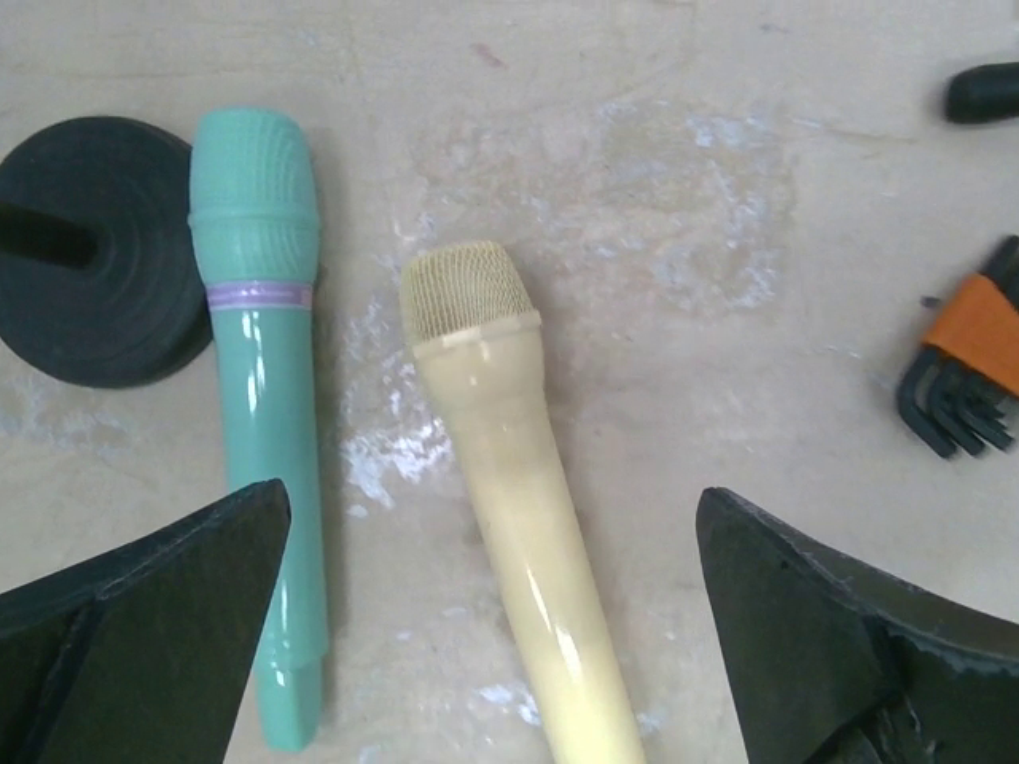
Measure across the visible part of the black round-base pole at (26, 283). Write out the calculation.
Actual size ≈ 8.6 cm
Endpoints: (12, 151), (36, 366)
Apparent size = √((36 - 12)² + (366 - 151)²) = 216 px
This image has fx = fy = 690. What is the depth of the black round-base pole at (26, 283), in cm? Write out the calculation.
Distance from the camera = focal length · actual size / apparent size = 690 · 8.6 / 216 = 27.5 cm
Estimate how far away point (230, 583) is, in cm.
11.8
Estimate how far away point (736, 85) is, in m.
0.256
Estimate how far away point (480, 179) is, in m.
0.267
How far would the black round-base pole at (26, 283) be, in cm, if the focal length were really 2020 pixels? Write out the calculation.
Distance from the camera = focal length · actual size / apparent size = 2020 · 8.6 / 216 = 80.4 cm
